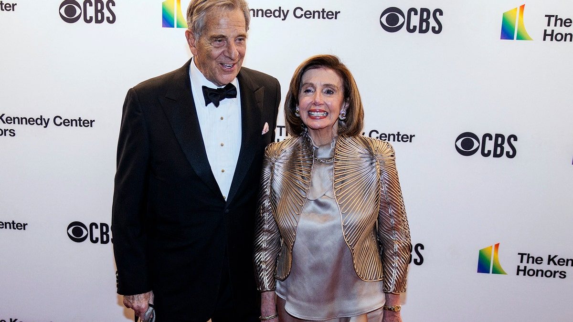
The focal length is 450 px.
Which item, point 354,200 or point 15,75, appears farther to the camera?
point 15,75

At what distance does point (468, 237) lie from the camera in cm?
308

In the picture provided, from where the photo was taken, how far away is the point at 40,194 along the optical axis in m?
3.15

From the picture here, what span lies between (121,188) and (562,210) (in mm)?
2760

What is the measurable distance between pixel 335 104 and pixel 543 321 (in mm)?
2470

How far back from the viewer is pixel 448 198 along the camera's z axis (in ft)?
9.96

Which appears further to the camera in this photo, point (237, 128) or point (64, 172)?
point (64, 172)

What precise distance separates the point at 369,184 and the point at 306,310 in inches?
22.5

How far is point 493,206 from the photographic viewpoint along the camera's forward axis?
3.03 meters

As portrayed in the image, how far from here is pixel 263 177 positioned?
1.94m

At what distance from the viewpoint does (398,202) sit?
1869 mm

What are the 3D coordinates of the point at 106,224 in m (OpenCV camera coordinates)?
(-1.27, 0.45, 3.20)

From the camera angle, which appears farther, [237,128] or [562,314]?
[562,314]

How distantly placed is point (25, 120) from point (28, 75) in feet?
1.03

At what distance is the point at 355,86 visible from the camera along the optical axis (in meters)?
1.91

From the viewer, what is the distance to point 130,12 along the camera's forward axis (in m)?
2.91

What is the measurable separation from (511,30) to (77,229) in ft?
10.4

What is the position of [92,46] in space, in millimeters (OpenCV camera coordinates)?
(-1271, -750, 2965)

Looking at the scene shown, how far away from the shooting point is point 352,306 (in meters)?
1.83

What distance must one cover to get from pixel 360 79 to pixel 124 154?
5.39 ft

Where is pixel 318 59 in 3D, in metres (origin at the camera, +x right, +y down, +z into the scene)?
(0.13, -0.42, 1.87)
